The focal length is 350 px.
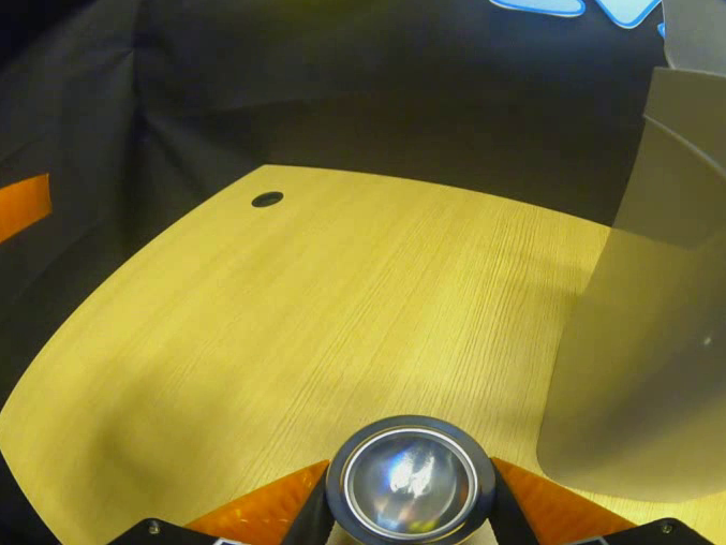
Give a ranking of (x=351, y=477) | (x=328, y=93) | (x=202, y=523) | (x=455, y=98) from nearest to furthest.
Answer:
(x=202, y=523) → (x=351, y=477) → (x=455, y=98) → (x=328, y=93)

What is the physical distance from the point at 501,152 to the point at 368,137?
20.7 cm

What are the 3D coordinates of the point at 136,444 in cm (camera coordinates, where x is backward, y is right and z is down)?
(-23.1, -22.5, 16.8)

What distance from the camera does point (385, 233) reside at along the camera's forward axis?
1.387ft

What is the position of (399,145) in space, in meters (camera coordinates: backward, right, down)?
(-0.501, 0.050, -0.228)

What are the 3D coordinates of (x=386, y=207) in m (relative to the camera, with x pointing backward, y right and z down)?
(-0.469, 0.031, -0.103)

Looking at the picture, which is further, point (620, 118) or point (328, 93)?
point (328, 93)

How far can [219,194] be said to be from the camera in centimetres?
58.3

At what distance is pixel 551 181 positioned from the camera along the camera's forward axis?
16.32 inches

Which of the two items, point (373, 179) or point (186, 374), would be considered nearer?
point (186, 374)

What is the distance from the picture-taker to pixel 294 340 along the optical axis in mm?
308

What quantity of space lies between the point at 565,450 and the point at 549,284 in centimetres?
22.1

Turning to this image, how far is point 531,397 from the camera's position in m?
0.233

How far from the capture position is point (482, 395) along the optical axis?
243mm

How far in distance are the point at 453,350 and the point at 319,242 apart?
8.93 inches

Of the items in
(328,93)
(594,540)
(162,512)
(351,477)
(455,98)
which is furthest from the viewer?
(328,93)

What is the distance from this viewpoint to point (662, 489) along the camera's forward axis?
11.4 cm

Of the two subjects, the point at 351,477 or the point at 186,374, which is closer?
the point at 351,477

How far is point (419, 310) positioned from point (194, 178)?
55.8 centimetres

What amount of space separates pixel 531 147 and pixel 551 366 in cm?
33.3

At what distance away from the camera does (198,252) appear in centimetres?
44.5

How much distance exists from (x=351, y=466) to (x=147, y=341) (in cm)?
33.0

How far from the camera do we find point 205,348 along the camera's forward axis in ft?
1.027
